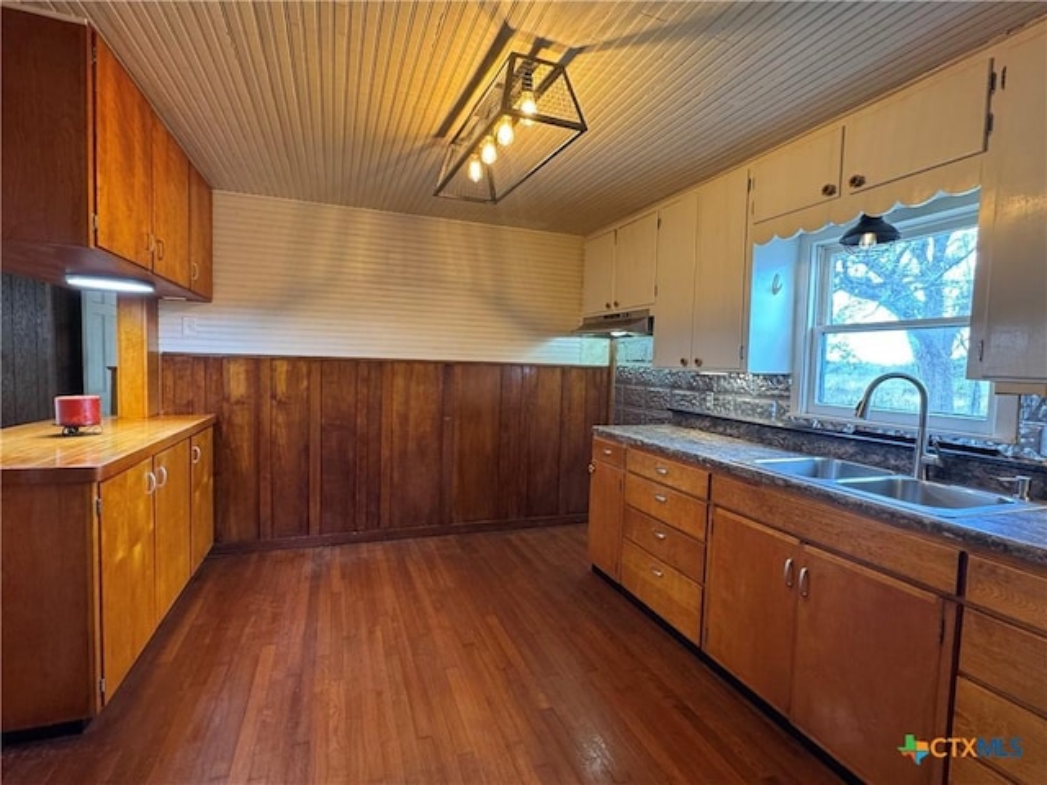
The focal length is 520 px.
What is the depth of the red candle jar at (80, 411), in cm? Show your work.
Opposite edges: (54, 411), (101, 411)
Physical size ≈ 21.0 cm
Size in the image = 101 - 54 = 47 px
Depth = focal length · physical size / size in the image = 520 · 21.0 / 47 = 232.3 cm
